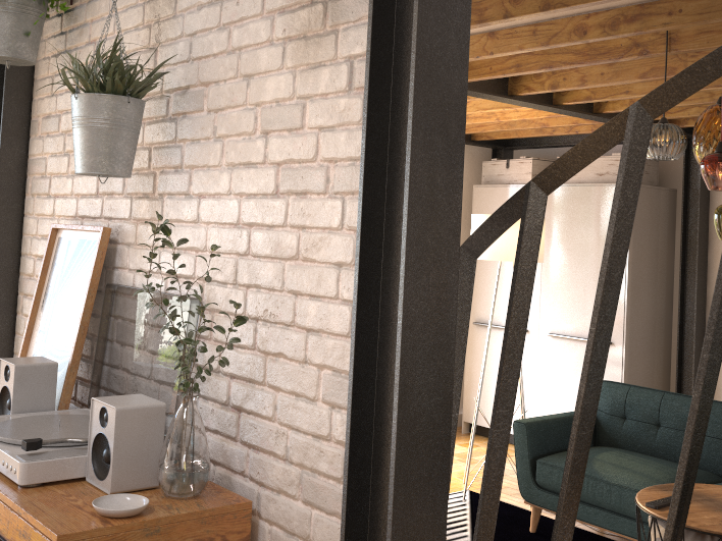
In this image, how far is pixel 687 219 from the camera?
633cm

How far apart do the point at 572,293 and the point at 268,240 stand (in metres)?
4.79

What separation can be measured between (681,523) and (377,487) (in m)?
0.53

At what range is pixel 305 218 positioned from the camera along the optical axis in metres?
1.95

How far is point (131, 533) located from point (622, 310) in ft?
16.0

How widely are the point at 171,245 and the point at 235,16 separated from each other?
1.93 feet

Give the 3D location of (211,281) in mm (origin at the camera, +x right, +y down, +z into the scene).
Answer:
(-368, 26, 2255)

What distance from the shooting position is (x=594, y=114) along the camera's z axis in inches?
213

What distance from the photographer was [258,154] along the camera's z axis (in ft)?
6.88

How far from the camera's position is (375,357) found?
1.69 metres

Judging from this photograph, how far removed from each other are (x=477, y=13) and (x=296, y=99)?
1.63 m

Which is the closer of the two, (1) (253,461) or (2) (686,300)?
(1) (253,461)

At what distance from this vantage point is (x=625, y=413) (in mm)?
5135

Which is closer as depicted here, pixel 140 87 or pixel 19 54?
pixel 140 87

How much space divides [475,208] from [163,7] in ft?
16.4

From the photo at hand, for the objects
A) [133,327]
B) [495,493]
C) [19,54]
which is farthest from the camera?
[19,54]

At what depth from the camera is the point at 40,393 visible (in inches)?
101

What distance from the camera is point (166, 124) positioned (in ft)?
8.09

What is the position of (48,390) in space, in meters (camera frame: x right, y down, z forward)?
(-0.87, 0.33, 2.58)

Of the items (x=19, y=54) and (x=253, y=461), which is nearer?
(x=253, y=461)

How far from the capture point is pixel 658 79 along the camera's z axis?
429 cm

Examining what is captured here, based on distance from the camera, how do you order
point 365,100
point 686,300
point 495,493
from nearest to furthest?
point 365,100
point 495,493
point 686,300

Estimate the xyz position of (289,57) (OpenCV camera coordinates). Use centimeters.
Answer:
(-16, -48, 201)
